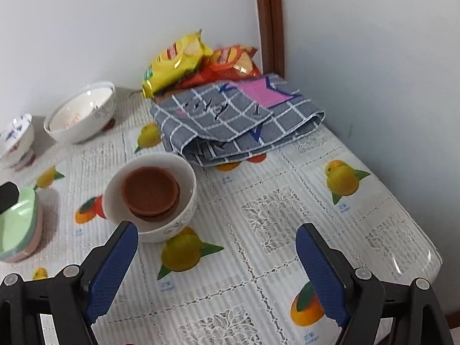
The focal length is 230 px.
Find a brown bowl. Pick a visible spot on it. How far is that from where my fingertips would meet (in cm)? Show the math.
Where the fingertips would meet: pixel (218, 227), depth ≈ 12.9 cm
Brown bowl: pixel (150, 189), depth ≈ 28.9 cm
Forward = object depth − fingertip depth = 28.9 − 12.9 = 16.0 cm
Right of the fingertips ≈ -8.7 cm
Down from the fingertips ≈ -0.3 cm
Total distance = √(forward² + right² + down²) = √(16.0² + (-8.7)² + (-0.3)²) = 18.2 cm
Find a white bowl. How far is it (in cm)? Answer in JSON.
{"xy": [116, 211], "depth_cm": 26.8}
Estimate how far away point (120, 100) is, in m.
0.567
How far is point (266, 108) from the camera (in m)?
0.391
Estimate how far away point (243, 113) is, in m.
0.398
